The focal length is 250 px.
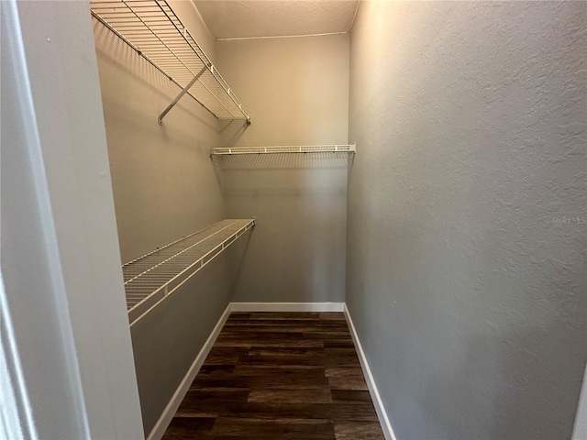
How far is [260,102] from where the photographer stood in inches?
84.5

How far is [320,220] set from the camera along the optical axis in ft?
7.48

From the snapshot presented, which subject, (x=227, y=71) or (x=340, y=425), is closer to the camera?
(x=340, y=425)

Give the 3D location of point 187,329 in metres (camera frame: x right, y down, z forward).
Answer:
(-0.66, 0.68, 1.55)

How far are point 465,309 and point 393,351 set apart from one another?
622 mm

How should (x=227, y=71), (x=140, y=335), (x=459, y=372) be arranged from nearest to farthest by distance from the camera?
(x=459, y=372) < (x=140, y=335) < (x=227, y=71)

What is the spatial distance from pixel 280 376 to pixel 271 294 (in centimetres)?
87

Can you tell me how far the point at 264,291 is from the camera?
96.0 inches

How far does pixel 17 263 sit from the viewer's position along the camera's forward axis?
0.28 m

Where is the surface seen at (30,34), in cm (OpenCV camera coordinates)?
(-31, -22, 29)

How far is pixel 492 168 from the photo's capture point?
521 mm

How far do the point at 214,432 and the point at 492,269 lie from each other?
4.92 ft

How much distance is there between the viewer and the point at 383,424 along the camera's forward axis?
1243 mm

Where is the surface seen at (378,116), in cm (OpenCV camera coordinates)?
(44, -53, 128)

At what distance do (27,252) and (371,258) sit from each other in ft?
4.60

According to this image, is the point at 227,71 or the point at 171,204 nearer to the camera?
the point at 171,204

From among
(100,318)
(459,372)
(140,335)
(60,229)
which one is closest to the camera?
(60,229)

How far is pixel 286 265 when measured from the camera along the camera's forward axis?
2.38 meters

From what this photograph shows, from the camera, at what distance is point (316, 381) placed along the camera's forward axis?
1.58 m

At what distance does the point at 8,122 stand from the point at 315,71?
7.20 feet

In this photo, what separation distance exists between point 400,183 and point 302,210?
4.28ft

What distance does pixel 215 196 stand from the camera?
2.05 meters

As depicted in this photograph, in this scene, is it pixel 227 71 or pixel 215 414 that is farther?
pixel 227 71
